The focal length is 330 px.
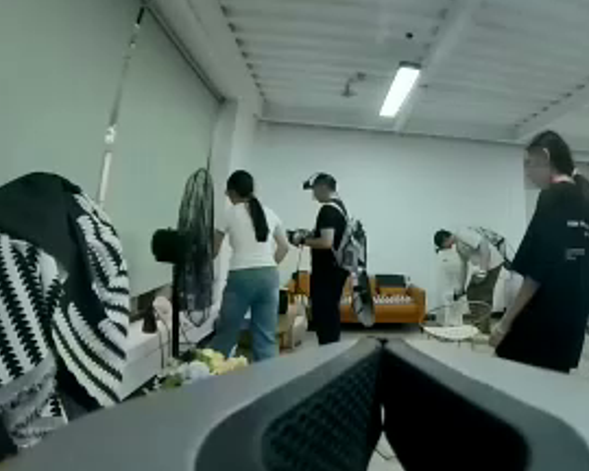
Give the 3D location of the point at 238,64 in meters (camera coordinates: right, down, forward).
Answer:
(-0.619, -1.701, 3.093)

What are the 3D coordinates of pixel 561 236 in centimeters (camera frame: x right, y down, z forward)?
(83.8, 3.2, 83.7)

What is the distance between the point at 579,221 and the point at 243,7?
106.03 inches

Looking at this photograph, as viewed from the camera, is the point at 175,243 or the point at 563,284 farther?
the point at 175,243

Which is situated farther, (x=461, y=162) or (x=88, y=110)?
(x=461, y=162)

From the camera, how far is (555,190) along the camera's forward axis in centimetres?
89.2

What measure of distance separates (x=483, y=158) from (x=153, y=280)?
14.308ft

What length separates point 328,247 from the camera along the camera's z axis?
2412 mm

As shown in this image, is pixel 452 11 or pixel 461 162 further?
pixel 461 162

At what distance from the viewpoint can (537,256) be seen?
88.5cm

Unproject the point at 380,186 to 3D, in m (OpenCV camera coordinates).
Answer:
(1.144, -0.649, 4.266)

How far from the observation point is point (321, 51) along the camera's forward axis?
9.269 ft

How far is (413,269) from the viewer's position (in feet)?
13.70

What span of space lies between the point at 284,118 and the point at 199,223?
3.14 meters

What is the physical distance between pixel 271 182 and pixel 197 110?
1593 millimetres

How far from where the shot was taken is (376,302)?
386.1cm

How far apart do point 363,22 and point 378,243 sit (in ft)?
9.03

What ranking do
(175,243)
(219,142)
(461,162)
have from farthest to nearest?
(461,162)
(219,142)
(175,243)

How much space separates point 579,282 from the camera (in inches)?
32.44

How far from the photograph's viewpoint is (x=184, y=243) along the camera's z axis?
1.61 meters

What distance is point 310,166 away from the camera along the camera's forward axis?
435.8cm

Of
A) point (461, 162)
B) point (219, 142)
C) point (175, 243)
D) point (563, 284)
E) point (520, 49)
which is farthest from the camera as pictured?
point (461, 162)

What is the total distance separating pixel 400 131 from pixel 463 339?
123.00 inches
